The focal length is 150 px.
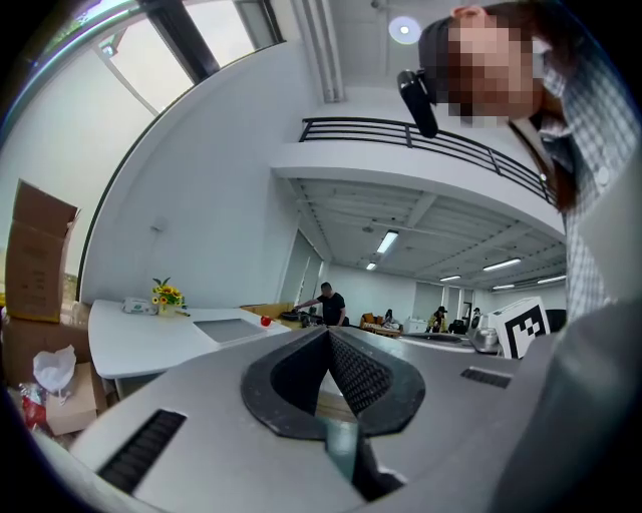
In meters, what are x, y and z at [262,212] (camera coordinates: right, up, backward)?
(-0.755, 0.502, -1.729)

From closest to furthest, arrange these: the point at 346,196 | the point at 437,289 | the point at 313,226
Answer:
1. the point at 346,196
2. the point at 313,226
3. the point at 437,289

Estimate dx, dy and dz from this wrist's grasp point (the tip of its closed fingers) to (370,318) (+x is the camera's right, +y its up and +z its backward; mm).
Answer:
(1836, -2512, -5491)

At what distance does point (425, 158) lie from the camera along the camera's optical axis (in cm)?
135.0

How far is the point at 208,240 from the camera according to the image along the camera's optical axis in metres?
1.07

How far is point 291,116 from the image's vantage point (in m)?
1.74

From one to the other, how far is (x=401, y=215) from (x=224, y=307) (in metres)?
2.93

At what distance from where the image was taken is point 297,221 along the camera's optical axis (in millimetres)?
2811

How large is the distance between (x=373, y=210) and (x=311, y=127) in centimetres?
177.4

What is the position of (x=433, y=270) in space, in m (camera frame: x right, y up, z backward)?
(4.047, -0.598, -4.855)

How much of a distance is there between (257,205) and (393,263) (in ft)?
16.37

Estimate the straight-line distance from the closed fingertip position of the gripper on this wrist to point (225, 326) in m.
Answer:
0.96

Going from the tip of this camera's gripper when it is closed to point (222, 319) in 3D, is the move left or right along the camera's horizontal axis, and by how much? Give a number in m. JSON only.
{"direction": "left", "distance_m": 0.723}

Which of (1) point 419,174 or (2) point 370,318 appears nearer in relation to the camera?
(1) point 419,174

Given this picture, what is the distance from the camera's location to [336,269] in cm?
621.4

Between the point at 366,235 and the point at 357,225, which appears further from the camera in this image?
the point at 366,235

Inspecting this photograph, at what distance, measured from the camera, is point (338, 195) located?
2.41m

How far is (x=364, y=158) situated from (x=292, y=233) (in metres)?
1.73

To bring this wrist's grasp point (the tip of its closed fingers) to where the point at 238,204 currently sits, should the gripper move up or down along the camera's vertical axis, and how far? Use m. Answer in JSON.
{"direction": "up", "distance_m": 0.536}

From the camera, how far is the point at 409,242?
11.319ft

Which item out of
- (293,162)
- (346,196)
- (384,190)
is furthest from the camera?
(346,196)

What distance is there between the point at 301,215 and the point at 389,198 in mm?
1652

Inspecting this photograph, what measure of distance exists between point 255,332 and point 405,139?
2.75 m

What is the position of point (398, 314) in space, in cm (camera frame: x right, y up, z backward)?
(300.4, -244.0, -550.2)

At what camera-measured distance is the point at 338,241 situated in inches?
177.21

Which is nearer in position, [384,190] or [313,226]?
[384,190]

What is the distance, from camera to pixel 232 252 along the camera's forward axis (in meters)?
1.37
